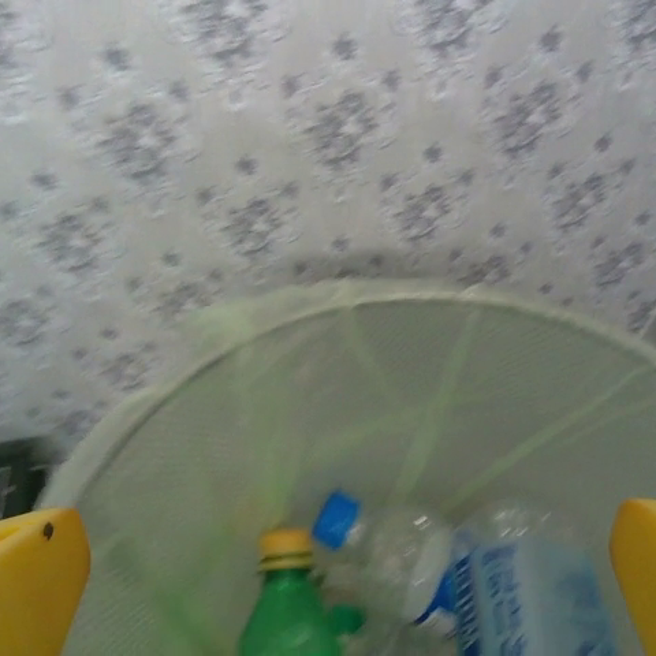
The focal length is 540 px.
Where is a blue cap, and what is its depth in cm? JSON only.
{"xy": [339, 511], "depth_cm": 30.4}
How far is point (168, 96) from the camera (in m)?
0.283
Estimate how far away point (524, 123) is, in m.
0.329
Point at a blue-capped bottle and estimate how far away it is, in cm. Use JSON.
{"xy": [398, 545], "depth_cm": 29.8}
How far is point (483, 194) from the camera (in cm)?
36.4
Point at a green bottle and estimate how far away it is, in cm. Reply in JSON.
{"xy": [289, 625], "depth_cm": 26.8}
